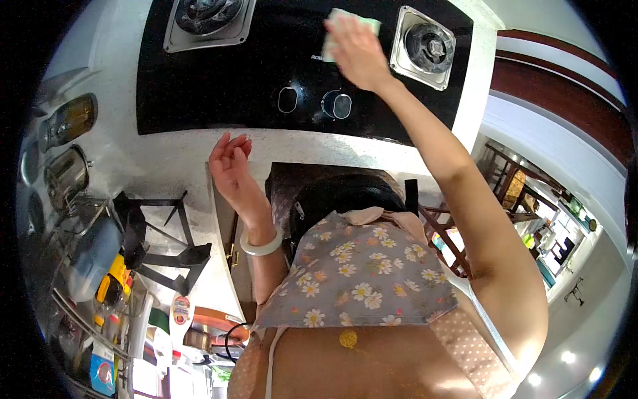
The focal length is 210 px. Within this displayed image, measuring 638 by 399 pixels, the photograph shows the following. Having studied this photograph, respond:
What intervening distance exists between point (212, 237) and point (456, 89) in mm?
761

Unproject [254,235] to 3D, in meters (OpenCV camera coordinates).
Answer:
(-0.114, 0.047, 0.296)

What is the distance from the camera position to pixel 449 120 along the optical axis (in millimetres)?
450

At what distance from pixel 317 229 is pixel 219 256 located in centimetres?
35.8

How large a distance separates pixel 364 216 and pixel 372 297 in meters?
0.15

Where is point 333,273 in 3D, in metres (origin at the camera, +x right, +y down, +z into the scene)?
(0.005, 0.073, 0.211)

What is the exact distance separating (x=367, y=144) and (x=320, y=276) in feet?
1.10

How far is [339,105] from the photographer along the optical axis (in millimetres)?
349

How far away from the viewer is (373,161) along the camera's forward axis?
0.48 m

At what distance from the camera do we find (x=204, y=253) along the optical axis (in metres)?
0.43

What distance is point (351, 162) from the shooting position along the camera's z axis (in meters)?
0.47

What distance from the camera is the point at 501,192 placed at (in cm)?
149.4

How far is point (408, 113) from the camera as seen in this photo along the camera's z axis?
29.1 cm

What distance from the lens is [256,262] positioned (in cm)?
32.4

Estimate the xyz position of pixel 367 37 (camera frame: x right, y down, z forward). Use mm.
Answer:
(72, -316, 284)

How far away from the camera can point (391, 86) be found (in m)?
0.29
